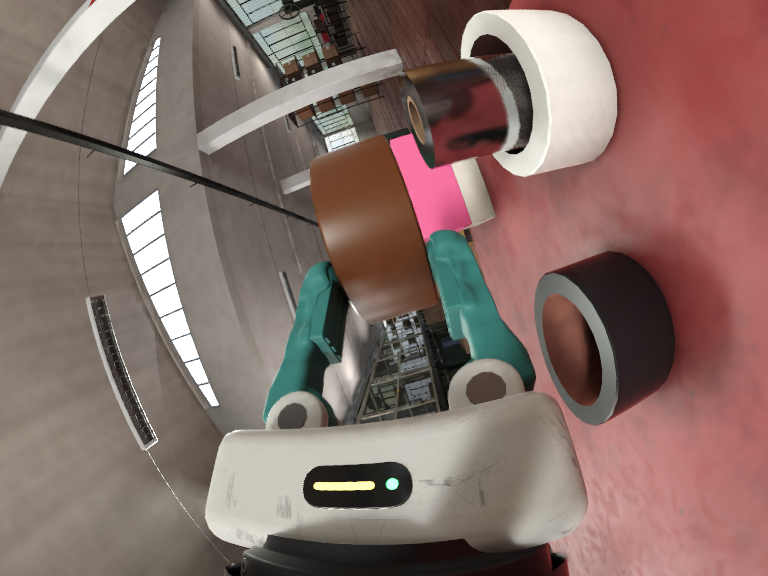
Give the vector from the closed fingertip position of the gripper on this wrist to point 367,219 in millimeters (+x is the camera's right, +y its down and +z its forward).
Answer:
(-7, -17, -17)

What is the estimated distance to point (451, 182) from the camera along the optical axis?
13.84 inches

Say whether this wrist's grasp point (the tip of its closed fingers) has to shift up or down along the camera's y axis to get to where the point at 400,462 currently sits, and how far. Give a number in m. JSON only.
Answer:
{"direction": "down", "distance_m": 0.036}

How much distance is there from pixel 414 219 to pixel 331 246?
0.106ft

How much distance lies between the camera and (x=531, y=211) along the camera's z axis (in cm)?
25.0

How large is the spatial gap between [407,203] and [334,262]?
0.115ft

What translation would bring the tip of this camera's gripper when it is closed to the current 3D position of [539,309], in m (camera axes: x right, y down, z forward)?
(0.111, 0.023, 0.068)

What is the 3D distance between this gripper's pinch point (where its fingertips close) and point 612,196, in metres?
0.141

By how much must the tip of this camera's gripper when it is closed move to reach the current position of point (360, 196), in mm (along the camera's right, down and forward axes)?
(-10, -26, -17)

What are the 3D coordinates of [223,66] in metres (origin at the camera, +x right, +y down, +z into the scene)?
(-3.938, -5.435, 5.002)

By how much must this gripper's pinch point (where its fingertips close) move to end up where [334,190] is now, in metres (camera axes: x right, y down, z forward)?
(-0.020, -0.030, -0.015)

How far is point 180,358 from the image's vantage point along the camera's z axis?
4.134 meters

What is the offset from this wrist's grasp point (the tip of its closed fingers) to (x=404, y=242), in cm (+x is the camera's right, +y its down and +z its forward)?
(0.6, -0.9, -1.6)

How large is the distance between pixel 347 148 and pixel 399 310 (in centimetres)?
7.7

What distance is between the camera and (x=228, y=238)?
430.4cm

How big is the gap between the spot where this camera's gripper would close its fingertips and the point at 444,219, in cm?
25.8

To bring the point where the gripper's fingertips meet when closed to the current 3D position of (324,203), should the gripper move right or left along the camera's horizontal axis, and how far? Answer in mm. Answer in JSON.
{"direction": "left", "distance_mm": 24}

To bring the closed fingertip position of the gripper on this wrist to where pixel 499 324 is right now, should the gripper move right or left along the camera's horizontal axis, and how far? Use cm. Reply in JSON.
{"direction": "right", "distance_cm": 3.1}

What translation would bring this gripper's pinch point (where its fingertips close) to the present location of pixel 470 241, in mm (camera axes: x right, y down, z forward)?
(1176, -625, 3728)

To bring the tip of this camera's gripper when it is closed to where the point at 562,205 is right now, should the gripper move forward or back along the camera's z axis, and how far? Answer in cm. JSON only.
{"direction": "forward", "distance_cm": 6.9}
